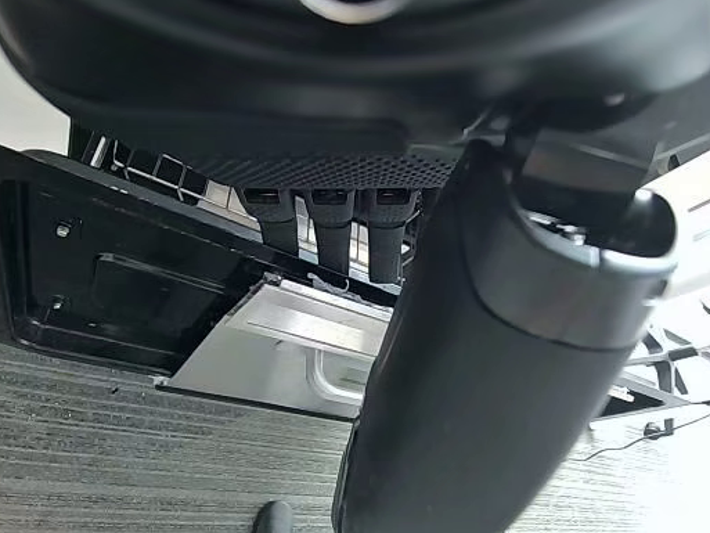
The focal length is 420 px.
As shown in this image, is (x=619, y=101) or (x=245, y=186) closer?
(x=619, y=101)

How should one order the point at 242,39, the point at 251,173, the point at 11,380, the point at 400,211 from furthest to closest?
1. the point at 11,380
2. the point at 400,211
3. the point at 251,173
4. the point at 242,39

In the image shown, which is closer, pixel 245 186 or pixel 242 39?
pixel 242 39

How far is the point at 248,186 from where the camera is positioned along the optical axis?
0.336 feet

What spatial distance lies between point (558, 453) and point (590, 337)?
23 mm

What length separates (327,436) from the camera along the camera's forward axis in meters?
0.83

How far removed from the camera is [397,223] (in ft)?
0.48

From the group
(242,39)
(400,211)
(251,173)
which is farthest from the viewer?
(400,211)

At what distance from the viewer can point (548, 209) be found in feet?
0.19

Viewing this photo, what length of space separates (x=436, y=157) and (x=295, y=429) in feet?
2.65

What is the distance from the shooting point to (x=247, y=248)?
0.785 ft

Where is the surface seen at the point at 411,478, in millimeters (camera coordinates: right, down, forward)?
(10, 38, 75)

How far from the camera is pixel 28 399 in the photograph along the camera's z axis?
0.61m

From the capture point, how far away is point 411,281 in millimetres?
66

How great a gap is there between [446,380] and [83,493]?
2.422 feet

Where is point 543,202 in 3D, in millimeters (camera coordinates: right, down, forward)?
(26, -9, 57)

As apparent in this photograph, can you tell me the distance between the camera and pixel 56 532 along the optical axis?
575mm

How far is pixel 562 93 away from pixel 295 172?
2.29 inches

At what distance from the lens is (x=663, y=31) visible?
0.146ft

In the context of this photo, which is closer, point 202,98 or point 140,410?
point 202,98

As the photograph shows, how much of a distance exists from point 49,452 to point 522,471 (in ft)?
2.43

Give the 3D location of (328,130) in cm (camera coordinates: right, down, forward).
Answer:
(-0.4, -2.0, 6.1)
